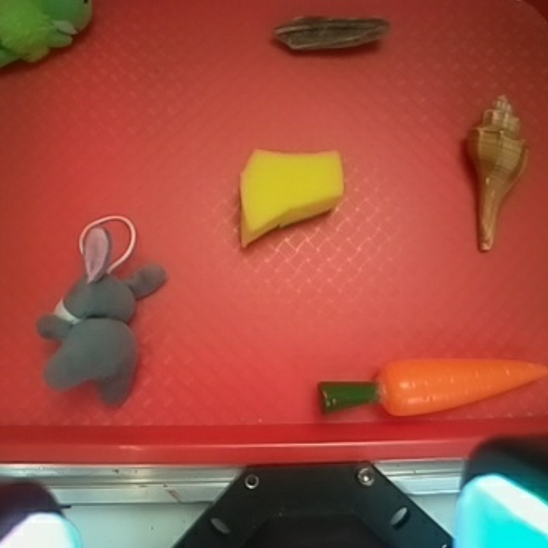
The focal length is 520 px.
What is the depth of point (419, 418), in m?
0.285
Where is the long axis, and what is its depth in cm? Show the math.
Location: (330, 33)
Opposite edges: (273, 35), (385, 35)
Span in the image = 385 - 273 = 112 px
Real span ~ 6.7 cm
Distance = focal length * real span / span in the image = 520 * 6.7 / 112 = 31.1 cm
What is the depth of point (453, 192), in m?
0.298
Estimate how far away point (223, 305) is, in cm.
28.8
